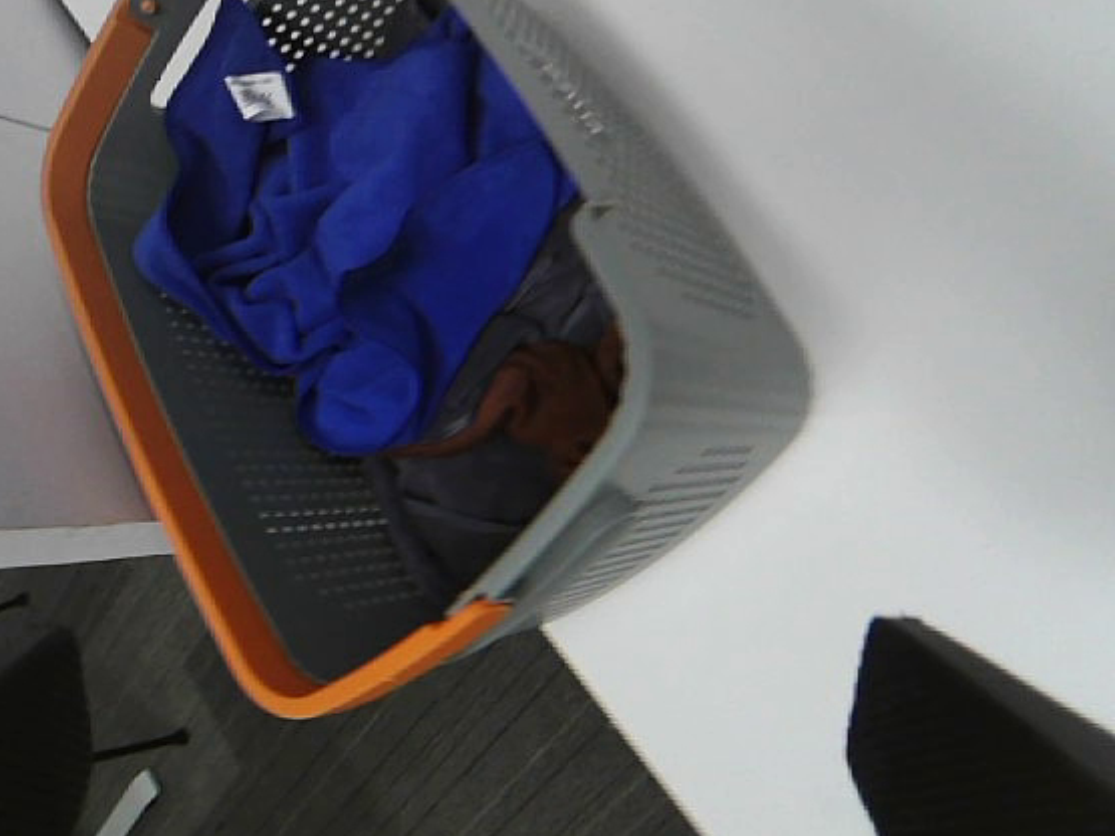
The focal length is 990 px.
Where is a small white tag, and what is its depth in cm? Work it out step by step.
Location: (260, 95)
Endpoints: (236, 101), (288, 93)
Size in pixels = √((288 − 236)² + (101 − 93)²) = 53 px
True size ≈ 3.0 cm
Depth = focal length × true size ÷ size in pixels = 990 × 3.0 ÷ 53 = 56.0 cm
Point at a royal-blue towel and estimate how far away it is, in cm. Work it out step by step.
Location: (354, 236)
Endpoints: (176, 93), (501, 304)
Size in pixels = √((501 − 176)² + (304 − 93)²) = 387 px
True size ≈ 23.2 cm
Depth = focal length × true size ÷ size in pixels = 990 × 23.2 ÷ 387 = 59.3 cm
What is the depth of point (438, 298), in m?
0.551
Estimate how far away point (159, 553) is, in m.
0.533
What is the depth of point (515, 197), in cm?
53.3
